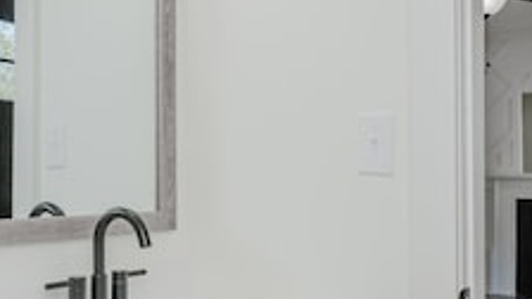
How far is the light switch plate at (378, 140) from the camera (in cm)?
132.3
